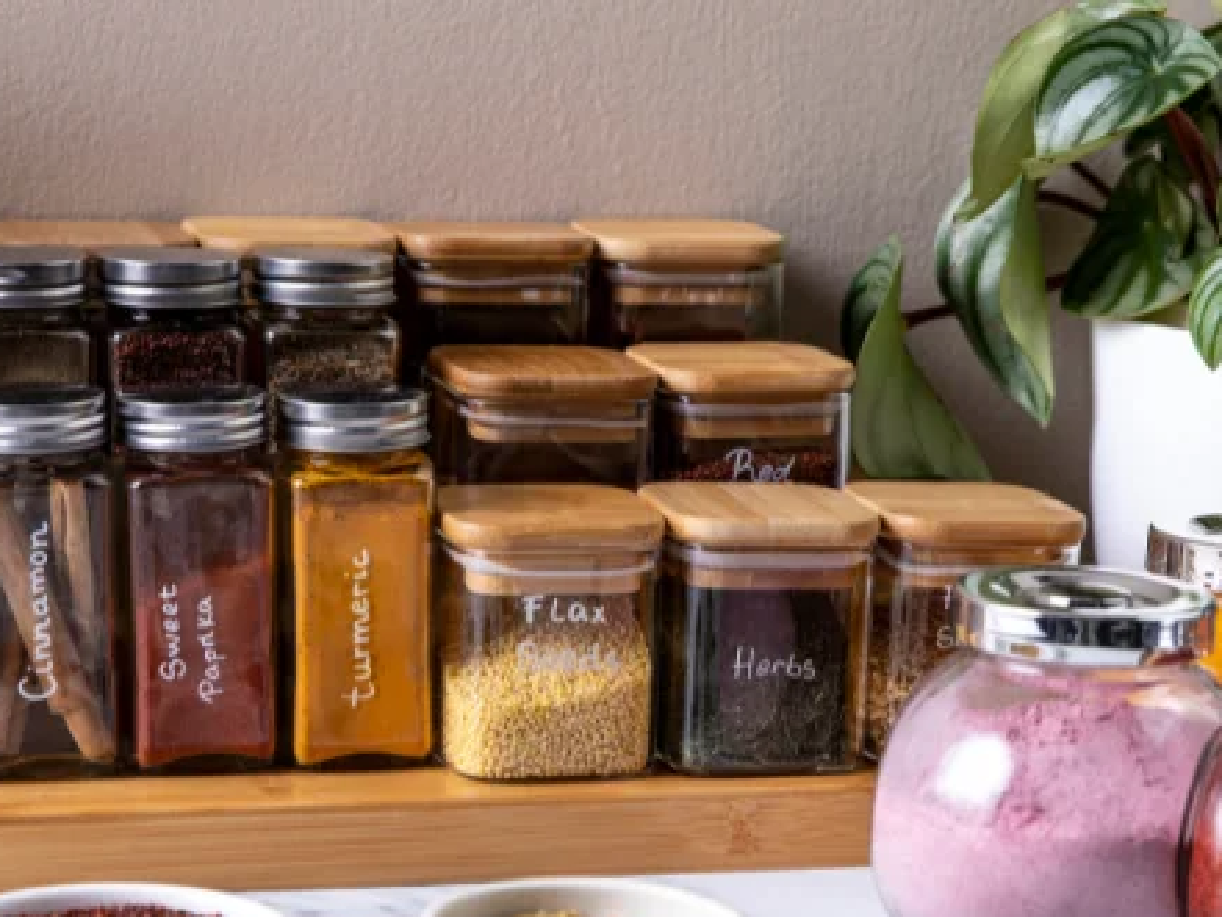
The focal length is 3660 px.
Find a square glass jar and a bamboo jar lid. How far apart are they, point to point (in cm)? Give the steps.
Square glass jar: pixel (547, 630), depth: about 102.7 cm
Bamboo jar lid: pixel (971, 513), depth: about 105.2 cm
Gap in the image plane: about 12.6 cm
Depth gap = 105.2 - 102.7 = 2.5 cm
Total distance = sqrt(gap in the image plane^2 + depth gap^2) = sqrt(12.6^2 + 2.5^2) = 12.8 cm
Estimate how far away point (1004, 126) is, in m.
1.118
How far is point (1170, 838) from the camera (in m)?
0.919
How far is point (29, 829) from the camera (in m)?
0.998
